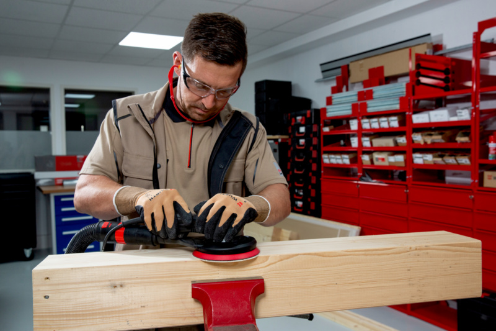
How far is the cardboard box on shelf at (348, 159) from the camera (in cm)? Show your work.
Edge pixels: (341, 155), (356, 155)
True size: about 16.3 cm
Apparent size = 356 - 341 = 15 px
Focal length: about 350 px
Depth = focal length * true size / apparent size = 350 * 16.3 / 15 = 380.3 cm
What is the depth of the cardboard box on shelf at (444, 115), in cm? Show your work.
Edge pixels: (429, 115), (456, 113)
True size: about 21.7 cm
Apparent size = sqrt((456 - 429)^2 + (115 - 113)^2) = 27 px
Depth = focal length * true size / apparent size = 350 * 21.7 / 27 = 281.3 cm
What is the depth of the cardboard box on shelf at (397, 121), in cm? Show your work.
Edge pixels: (388, 120), (405, 120)
True size: about 15.6 cm
Apparent size = 405 - 388 = 17 px
Depth = focal length * true size / apparent size = 350 * 15.6 / 17 = 321.2 cm
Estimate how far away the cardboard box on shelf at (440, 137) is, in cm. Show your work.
Edge pixels: (422, 134), (458, 131)
True size: about 29.3 cm
Apparent size = sqrt((458 - 422)^2 + (134 - 131)^2) = 36 px
Depth = focal length * true size / apparent size = 350 * 29.3 / 36 = 284.9 cm
